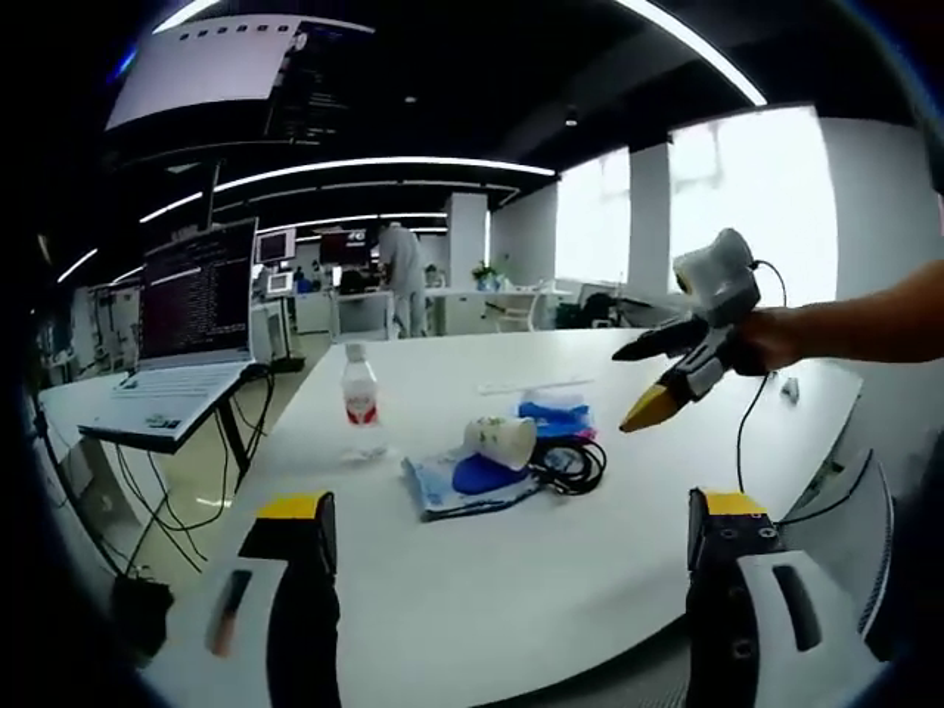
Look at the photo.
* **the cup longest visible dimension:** 97 millimeters
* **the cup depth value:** 387 millimeters
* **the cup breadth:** 58 millimeters
